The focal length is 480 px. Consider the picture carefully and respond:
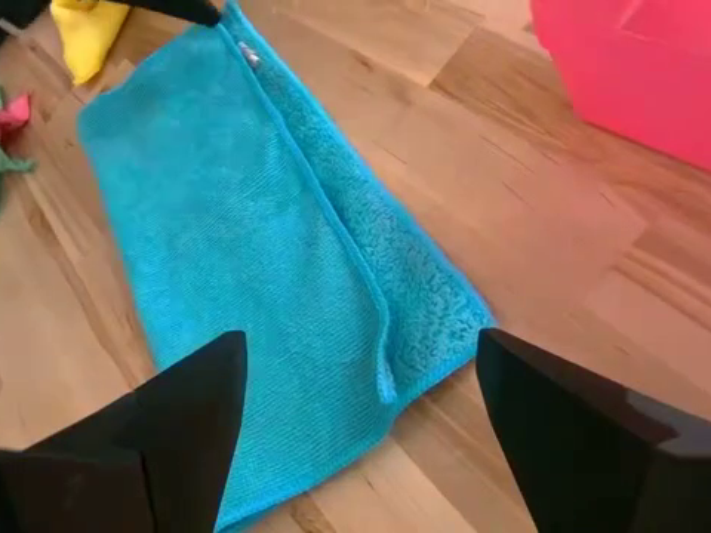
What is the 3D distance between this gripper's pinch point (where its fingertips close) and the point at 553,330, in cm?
10.4

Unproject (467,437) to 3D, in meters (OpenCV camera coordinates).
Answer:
(0.042, 0.065, 0.186)

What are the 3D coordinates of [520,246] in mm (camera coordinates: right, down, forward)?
(66, -8, 199)

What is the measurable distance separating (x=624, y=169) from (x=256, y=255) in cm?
16.9

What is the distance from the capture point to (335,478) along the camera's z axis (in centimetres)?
20.1

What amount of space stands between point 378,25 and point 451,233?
0.435 ft

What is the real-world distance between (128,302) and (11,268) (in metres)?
0.142

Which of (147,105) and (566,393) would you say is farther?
(147,105)

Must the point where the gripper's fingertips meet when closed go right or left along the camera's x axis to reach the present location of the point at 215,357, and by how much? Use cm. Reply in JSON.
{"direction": "left", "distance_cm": 2.8}

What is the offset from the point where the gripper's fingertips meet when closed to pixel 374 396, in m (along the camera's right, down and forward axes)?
(0.005, 0.035, 0.093)

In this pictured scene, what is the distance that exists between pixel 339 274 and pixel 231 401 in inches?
5.41

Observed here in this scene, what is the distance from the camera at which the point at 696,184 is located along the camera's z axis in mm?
181

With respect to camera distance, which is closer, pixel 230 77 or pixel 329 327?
pixel 329 327

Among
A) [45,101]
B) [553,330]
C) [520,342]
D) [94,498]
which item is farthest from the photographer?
[45,101]

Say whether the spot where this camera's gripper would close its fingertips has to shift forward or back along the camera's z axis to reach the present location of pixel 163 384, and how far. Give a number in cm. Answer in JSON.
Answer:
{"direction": "back", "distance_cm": 3.5}

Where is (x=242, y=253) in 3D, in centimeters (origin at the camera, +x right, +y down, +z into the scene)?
(-6.1, -0.7, 25.5)

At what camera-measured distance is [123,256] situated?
29.1 centimetres

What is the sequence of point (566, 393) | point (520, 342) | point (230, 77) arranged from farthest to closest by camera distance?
point (230, 77)
point (520, 342)
point (566, 393)

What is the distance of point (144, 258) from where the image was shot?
284 millimetres

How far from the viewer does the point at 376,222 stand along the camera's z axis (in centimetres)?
22.4

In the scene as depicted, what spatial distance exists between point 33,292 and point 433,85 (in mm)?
303

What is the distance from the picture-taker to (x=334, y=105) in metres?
0.262

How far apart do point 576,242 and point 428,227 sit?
0.060 metres

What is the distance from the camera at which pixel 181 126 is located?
30.3 centimetres

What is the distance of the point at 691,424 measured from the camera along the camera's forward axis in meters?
0.066

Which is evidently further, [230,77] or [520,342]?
[230,77]

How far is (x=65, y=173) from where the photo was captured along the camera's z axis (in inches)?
13.90
